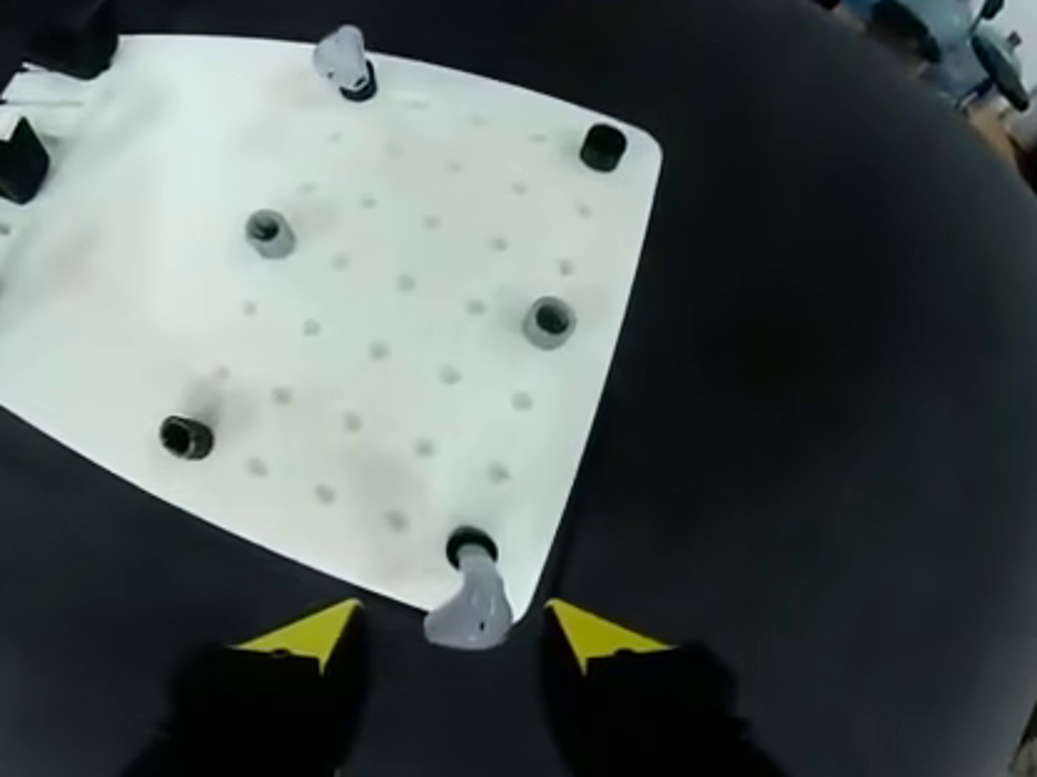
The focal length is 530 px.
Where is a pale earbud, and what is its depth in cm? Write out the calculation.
Position in the image: (469, 611)
Edge pixels: (454, 594), (512, 624)
Apparent size = √((512 − 454)² + (624 − 594)²) = 65 px
Real size ≈ 1.3 cm
Depth = focal length × real size ÷ apparent size = 530 × 1.3 ÷ 65 = 10.6 cm
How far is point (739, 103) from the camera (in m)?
0.161
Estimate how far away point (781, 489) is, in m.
0.145
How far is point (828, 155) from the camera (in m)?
0.162
